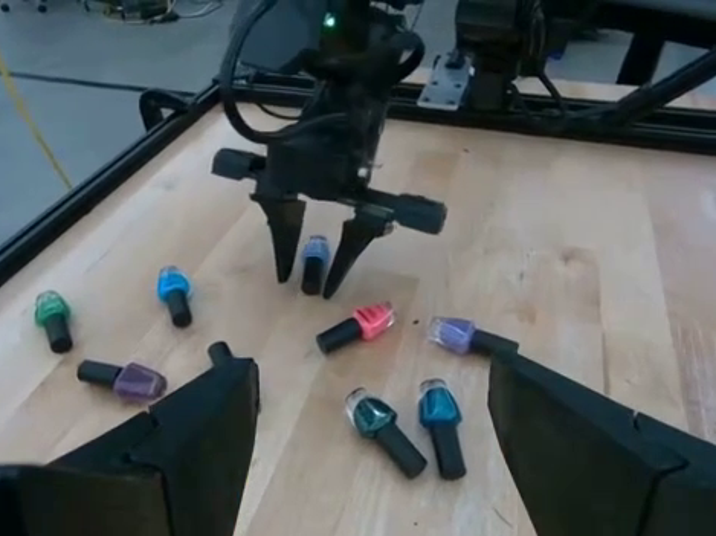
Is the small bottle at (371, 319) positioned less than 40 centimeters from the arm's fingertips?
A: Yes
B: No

A: Yes

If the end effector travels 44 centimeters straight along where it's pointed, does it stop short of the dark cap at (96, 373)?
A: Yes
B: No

B: No

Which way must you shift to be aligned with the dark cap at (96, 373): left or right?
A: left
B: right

A: left

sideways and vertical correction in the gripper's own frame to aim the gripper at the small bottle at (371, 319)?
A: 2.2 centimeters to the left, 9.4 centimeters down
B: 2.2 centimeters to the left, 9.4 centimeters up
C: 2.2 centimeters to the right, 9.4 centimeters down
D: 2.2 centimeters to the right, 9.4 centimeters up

C: 2.2 centimeters to the right, 9.4 centimeters down

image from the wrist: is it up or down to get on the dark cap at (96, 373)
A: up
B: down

B: down

